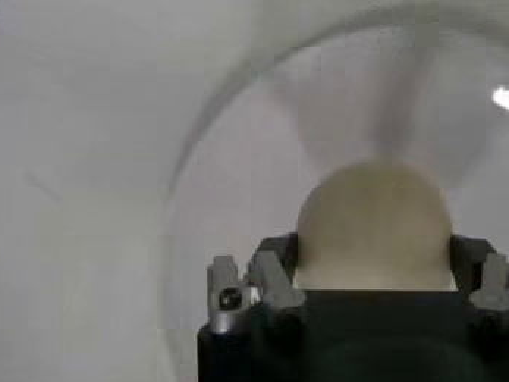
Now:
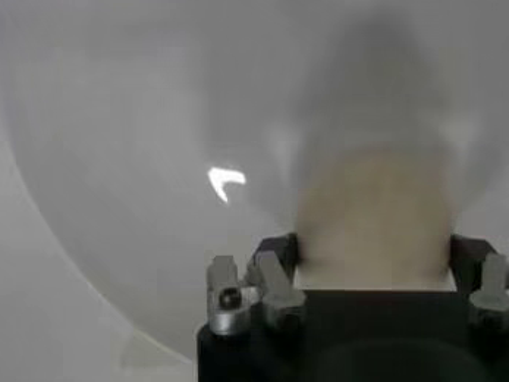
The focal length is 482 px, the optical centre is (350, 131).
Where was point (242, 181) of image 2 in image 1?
hidden
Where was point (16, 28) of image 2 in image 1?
[189, 210]
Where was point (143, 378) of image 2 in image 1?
out of view
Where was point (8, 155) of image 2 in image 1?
[147, 283]
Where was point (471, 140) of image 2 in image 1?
hidden
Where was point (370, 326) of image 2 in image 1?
on the gripper
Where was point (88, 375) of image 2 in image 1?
out of view
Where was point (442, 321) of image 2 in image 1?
on the gripper
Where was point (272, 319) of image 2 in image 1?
on the gripper
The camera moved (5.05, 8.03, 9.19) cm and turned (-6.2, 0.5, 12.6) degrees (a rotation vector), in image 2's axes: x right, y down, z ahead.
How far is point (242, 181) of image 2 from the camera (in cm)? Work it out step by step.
In image 1: hidden, so can't triangulate
Estimated depth ≈ 23.3 cm
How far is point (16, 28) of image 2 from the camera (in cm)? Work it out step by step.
In image 1: (189, 210)
Lens distortion: small
With the camera's turn undone = (189, 210) rotated by (6.2, -0.5, -12.6) degrees = (202, 191)
Parallax in x = 202 - 16 = 186 px
Pixels from centre = 202 - 350 = -148 px
Depth = (focal length × move right - pixels from centre × move ahead) / parallax = (482 × 5.05 - (-148) × 9.19) / 186 = (2434.1 - (-1360.12)) / 186 = 3794.22 / 186 = 20.4 cm
